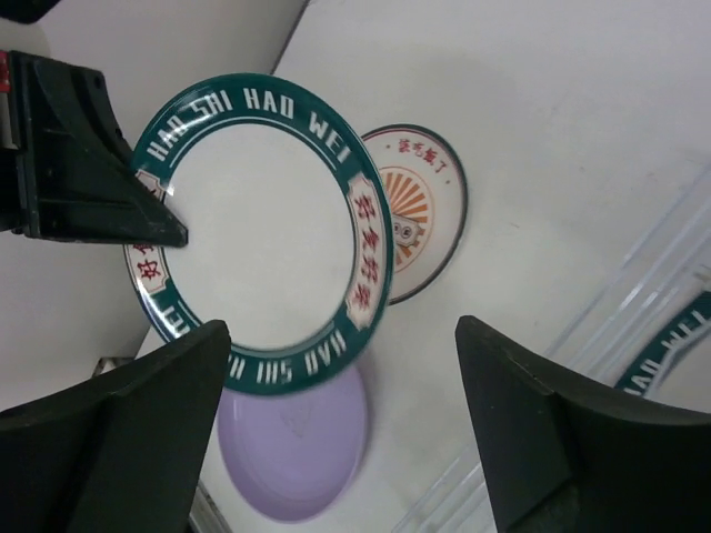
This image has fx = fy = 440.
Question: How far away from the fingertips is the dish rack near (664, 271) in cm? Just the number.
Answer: 25.2

